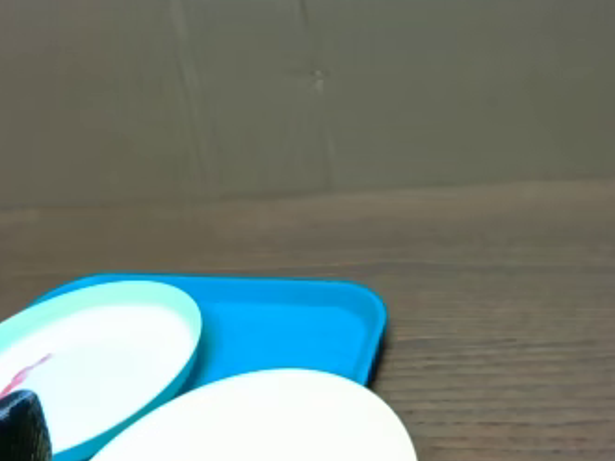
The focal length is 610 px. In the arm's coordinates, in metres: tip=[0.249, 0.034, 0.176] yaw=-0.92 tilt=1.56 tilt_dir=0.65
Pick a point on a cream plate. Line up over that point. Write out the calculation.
Cream plate: pixel (285, 458)
Spot straight below the gripper: below the image
Offset right in the image ≈ -0.052 m
Offset up in the image ≈ 0.155 m
Image right, in the arm's axes = (cos(yaw), sin(yaw)) = (cos(-0.92), sin(-0.92)) = (0.606, -0.796)
Image up, in the arm's axes = (-sin(yaw), cos(yaw)) = (0.796, 0.606)
Move = offset right * image right + offset up * image up = -0.052 * (0.606, -0.796) + 0.155 * (0.796, 0.606) = (0.092, 0.135) m
New position = tip + move = (0.249, 0.034) + (0.092, 0.135) = (0.341, 0.169) m
Distance to move = sqrt(0.092^2 + 0.135^2) = 0.163 m
Lined up before moving (within 0.02 m)? 0.163 >= 0.02, so no
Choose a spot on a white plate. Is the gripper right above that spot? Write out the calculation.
White plate: pixel (62, 363)
Spot straight below the gripper: below the image
Offset right in the image ≈ -0.227 m
Offset up in the image ≈ 0.272 m
Image right, in the arm's axes = (cos(yaw), sin(yaw)) = (cos(-0.92), sin(-0.92)) = (0.606, -0.796)
Image up, in the arm's axes = (-sin(yaw), cos(yaw)) = (0.796, 0.606)
Move = offset right * image right + offset up * image up = -0.227 * (0.606, -0.796) + 0.272 * (0.796, 0.606) = (0.079, 0.346) m
New position = tip + move = (0.249, 0.034) + (0.079, 0.346) = (0.328, 0.380) m
Distance to move = sqrt(0.079^2 + 0.346^2) = 0.355 m
Lined up (within 0.02 m)? 0.355 >= 0.02, so no
